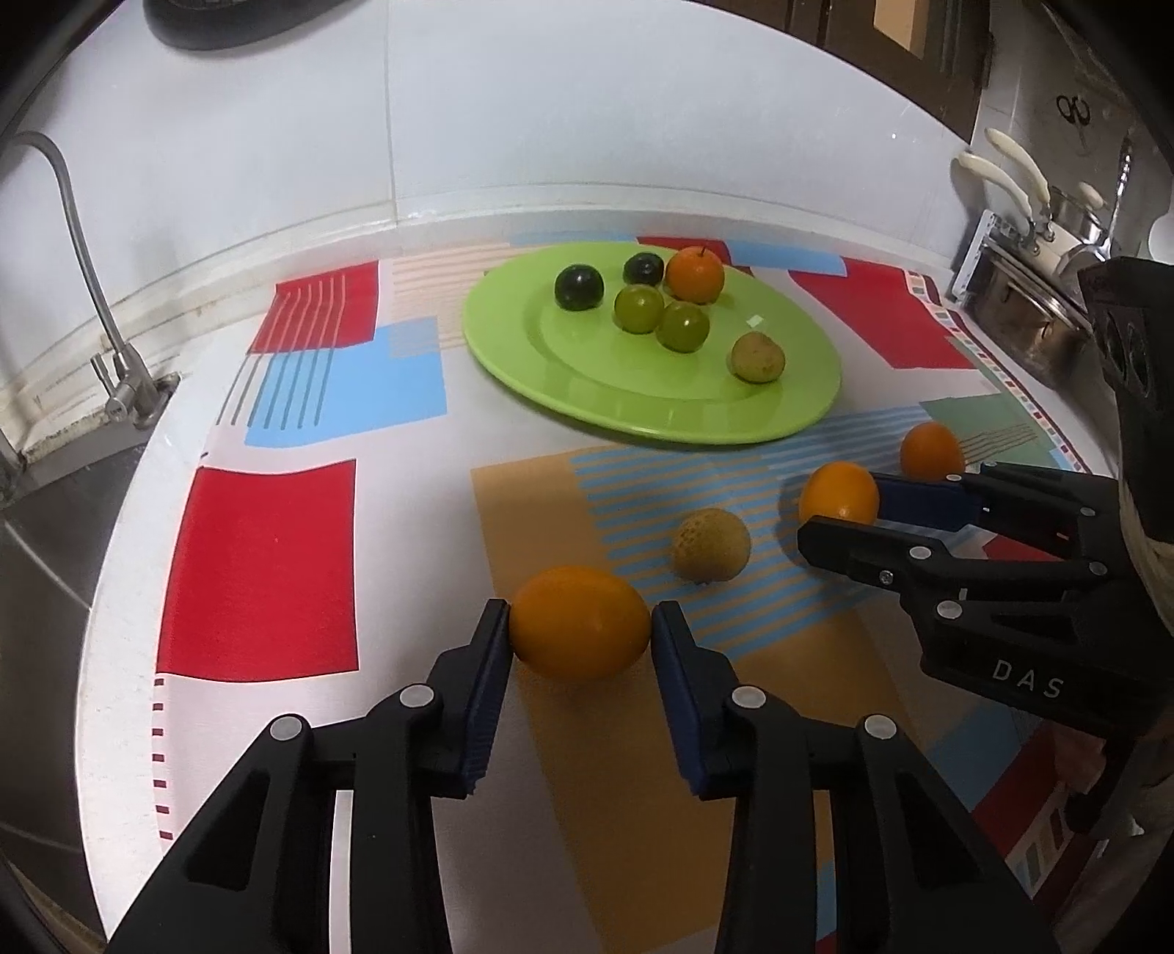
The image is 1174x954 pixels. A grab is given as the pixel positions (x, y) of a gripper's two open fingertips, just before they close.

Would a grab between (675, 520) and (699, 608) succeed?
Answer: Yes

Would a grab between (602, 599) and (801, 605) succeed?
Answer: No

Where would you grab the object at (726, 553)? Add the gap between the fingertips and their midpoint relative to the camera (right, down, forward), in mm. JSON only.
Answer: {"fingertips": [[690, 510], [717, 616]], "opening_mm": 44, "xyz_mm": [43, 22, 153]}

